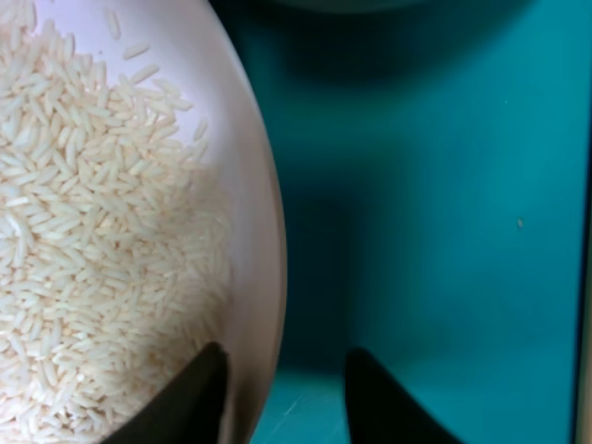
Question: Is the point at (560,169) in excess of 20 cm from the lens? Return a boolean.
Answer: False

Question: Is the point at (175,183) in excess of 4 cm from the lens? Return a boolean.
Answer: True

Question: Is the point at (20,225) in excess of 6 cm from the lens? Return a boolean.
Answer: True

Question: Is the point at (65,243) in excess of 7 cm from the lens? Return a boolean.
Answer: True

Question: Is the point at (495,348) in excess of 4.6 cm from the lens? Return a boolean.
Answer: True

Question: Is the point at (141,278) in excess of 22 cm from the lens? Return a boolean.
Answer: False

